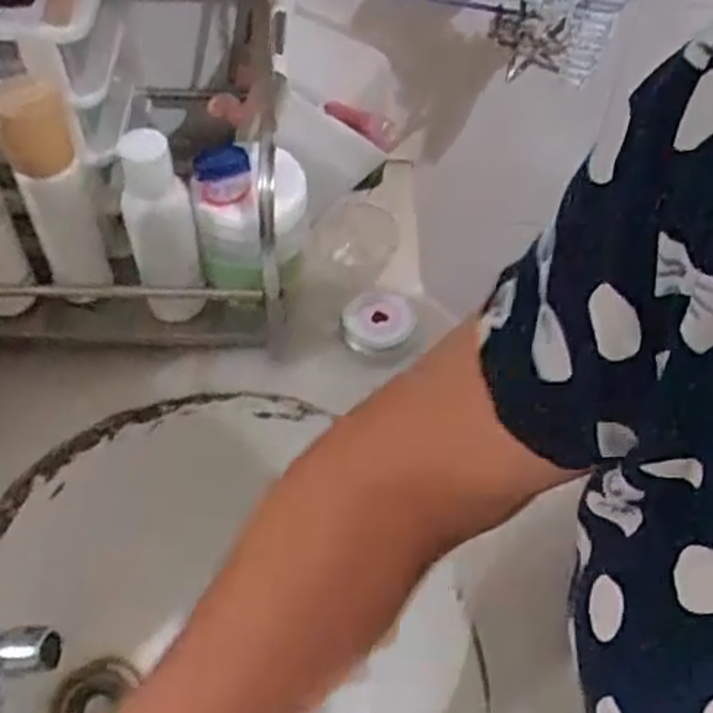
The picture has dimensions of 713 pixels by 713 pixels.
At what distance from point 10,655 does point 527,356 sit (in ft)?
1.030

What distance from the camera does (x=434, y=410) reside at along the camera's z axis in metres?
0.372

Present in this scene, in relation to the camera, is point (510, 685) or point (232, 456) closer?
point (510, 685)

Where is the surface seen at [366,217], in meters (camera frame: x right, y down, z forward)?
(0.008, -0.110, 0.672)

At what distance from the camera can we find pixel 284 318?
65.7 centimetres

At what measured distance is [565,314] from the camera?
0.886 feet

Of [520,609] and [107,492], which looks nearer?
[520,609]

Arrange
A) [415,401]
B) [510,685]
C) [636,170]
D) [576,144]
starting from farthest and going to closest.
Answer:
[576,144] > [510,685] > [415,401] > [636,170]

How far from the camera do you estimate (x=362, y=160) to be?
2.036 ft

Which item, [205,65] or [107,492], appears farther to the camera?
[205,65]

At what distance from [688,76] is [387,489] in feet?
0.689

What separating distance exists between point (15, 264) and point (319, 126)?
0.746ft

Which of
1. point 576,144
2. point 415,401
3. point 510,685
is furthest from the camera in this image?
point 576,144

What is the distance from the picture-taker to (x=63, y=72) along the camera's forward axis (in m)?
0.517

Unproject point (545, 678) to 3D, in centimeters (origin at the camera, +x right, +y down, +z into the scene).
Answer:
(11.8, 20.1, 53.8)

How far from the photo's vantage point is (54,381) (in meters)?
0.612

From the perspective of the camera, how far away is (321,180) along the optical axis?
63.9cm

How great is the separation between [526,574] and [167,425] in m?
0.284

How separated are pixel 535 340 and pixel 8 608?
1.676 feet

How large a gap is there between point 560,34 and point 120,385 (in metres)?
0.396

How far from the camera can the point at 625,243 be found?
0.245m

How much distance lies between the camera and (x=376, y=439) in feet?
1.238

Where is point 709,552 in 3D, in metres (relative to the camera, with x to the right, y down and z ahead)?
(0.110, 0.061, 0.266)
